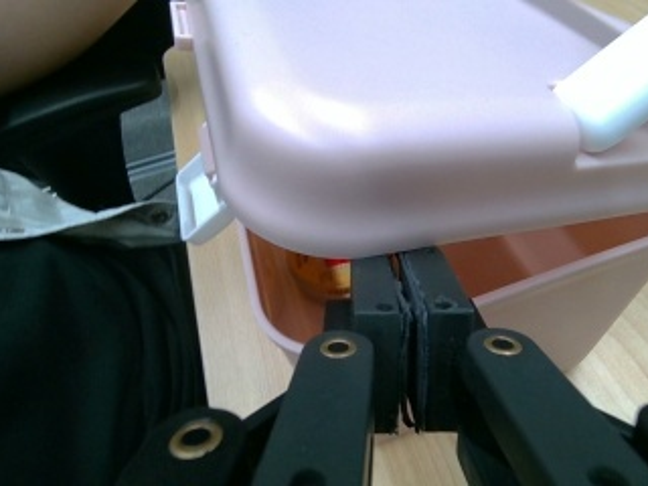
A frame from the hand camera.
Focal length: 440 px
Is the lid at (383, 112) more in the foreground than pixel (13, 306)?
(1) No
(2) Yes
2
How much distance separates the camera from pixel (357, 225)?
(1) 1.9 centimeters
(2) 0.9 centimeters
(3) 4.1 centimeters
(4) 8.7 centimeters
4
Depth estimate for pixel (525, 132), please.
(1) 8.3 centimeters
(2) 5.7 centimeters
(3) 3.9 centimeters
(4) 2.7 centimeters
1
